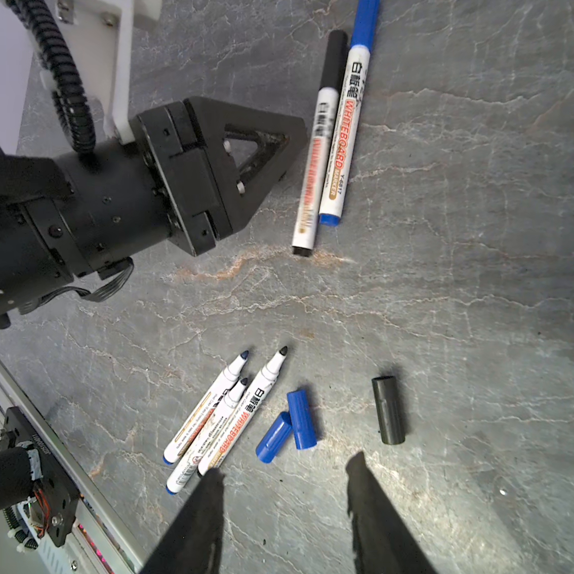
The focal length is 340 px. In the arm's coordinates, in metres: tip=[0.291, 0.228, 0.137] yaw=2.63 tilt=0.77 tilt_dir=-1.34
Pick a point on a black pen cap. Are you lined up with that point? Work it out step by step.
Black pen cap: pixel (387, 410)
Going straight down, the gripper lands at: (396, 402)
Error right in the picture ≈ -0.004 m
Error up in the picture ≈ -0.005 m
Picture right, in the arm's axes = (cos(yaw), sin(yaw)) = (cos(2.63), sin(2.63)) = (-0.872, 0.490)
Picture up, in the arm's axes = (-sin(yaw), cos(yaw)) = (-0.490, -0.872)
Move = error right × picture right + error up × picture up = -0.004 × (-0.872, 0.490) + (-0.005) × (-0.490, -0.872) = (0.006, 0.002) m
Target = tip + move = (0.291, 0.228) + (0.006, 0.002) = (0.297, 0.230) m
Length of the move = √(0.006² + 0.002²) = 0.006 m
Lined up (within 0.02 m)? 0.006 < 0.02, so yes
